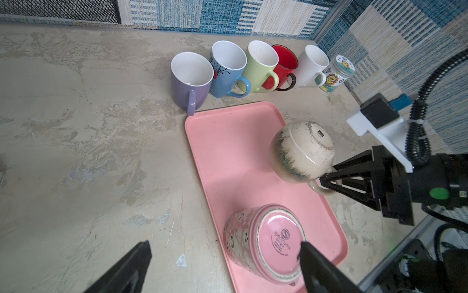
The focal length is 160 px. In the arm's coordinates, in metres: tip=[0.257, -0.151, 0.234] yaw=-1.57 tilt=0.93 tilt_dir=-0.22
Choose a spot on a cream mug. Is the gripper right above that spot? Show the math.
Cream mug: at (301, 147)
Where the gripper would land: (186, 226)
Gap right in the picture: about 0.154 m
Gap up in the picture: about 0.105 m
Picture right, in the arm's axes = (cos(yaw), sin(yaw)) = (cos(-1.57), sin(-1.57)) = (0.001, -1.000)
Picture up, in the arm's axes = (-sin(yaw), cos(yaw)) = (1.000, 0.001)
Move = gap right * picture right + gap up * picture up = 0.154 * (0.001, -1.000) + 0.105 * (1.000, 0.001) = (0.105, -0.154) m
Goal = tip + move = (0.257, -0.151) + (0.105, -0.154) = (0.362, -0.305) m
Distance to move = sqrt(0.105^2 + (-0.154)^2) = 0.186 m
Lined up (within 0.02 m)? 0.186 >= 0.02, so no
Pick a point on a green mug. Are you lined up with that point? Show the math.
Green mug: at (262, 55)
Where the gripper would land: (186, 226)
Gap right in the picture: about 0.157 m
Gap up in the picture: about 0.379 m
Picture right, in the arm's axes = (cos(yaw), sin(yaw)) = (cos(-1.57), sin(-1.57)) = (0.001, -1.000)
Picture up, in the arm's axes = (-sin(yaw), cos(yaw)) = (1.000, 0.001)
Move = gap right * picture right + gap up * picture up = 0.157 * (0.001, -1.000) + 0.379 * (1.000, 0.001) = (0.379, -0.157) m
Goal = tip + move = (0.257, -0.151) + (0.379, -0.157) = (0.636, -0.308) m
Distance to move = sqrt(0.379^2 + (-0.157)^2) = 0.410 m
Lined up (within 0.02 m)? 0.410 >= 0.02, so no
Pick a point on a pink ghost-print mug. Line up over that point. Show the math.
Pink ghost-print mug: at (264, 231)
Where the gripper would land: (186, 226)
Gap right in the picture: about 0.086 m
Gap up in the picture: about -0.004 m
Picture right, in the arm's axes = (cos(yaw), sin(yaw)) = (cos(-1.57), sin(-1.57)) = (0.001, -1.000)
Picture up, in the arm's axes = (-sin(yaw), cos(yaw)) = (1.000, 0.001)
Move = gap right * picture right + gap up * picture up = 0.086 * (0.001, -1.000) + (-0.004) * (1.000, 0.001) = (-0.004, -0.086) m
Goal = tip + move = (0.257, -0.151) + (-0.004, -0.086) = (0.253, -0.237) m
Distance to move = sqrt((-0.004)^2 + (-0.086)^2) = 0.086 m
Already lined up (within 0.02 m)? 0.086 >= 0.02, so no
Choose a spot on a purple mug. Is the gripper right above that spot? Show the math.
Purple mug: at (192, 72)
Where the gripper would land: (186, 226)
Gap right in the picture: about -0.016 m, ignoring height (the point only appears right of the landing spot because of the viewpoint)
Gap up in the picture: about 0.300 m
Picture right, in the arm's axes = (cos(yaw), sin(yaw)) = (cos(-1.57), sin(-1.57)) = (0.001, -1.000)
Picture up, in the arm's axes = (-sin(yaw), cos(yaw)) = (1.000, 0.001)
Move = gap right * picture right + gap up * picture up = -0.016 * (0.001, -1.000) + 0.300 * (1.000, 0.001) = (0.300, 0.016) m
Goal = tip + move = (0.257, -0.151) + (0.300, 0.016) = (0.557, -0.135) m
Distance to move = sqrt(0.300^2 + 0.016^2) = 0.300 m
Lined up (within 0.02 m)? 0.300 >= 0.02, so no
